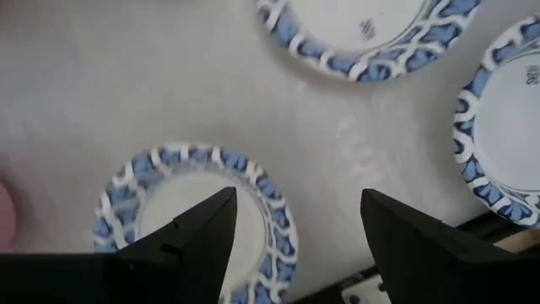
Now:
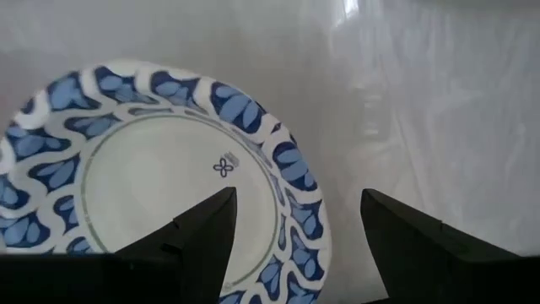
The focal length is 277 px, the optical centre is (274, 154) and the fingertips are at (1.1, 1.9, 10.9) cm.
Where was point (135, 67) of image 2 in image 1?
[180, 145]
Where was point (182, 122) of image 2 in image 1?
[201, 175]
